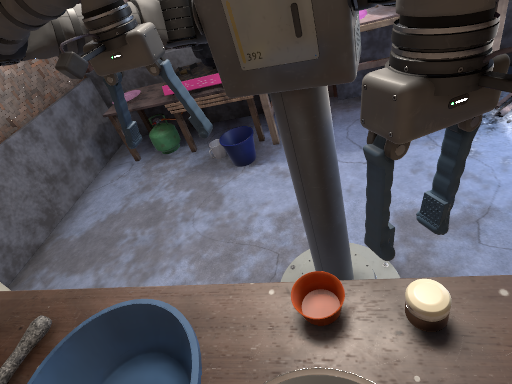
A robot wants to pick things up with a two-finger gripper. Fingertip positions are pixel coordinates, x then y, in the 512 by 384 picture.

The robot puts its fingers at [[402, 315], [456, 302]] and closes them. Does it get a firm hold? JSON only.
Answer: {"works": true}

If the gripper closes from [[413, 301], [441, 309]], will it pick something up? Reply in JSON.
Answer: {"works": false, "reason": "too_narrow"}

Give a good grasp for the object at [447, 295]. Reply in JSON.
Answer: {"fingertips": [[397, 298], [458, 313]]}

